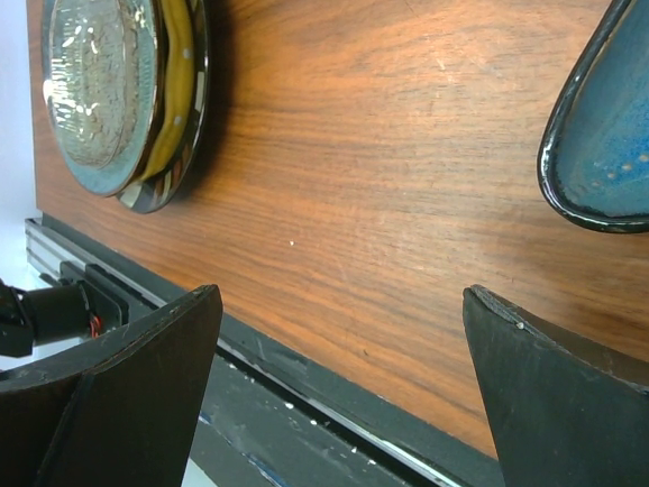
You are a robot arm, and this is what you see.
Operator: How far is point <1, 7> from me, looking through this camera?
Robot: 63.4 centimetres
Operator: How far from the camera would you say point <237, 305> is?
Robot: 33.3 centimetres
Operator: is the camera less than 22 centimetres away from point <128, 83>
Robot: no
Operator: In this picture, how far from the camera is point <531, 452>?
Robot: 9.4 centimetres
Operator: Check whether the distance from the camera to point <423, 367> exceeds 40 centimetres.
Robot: no
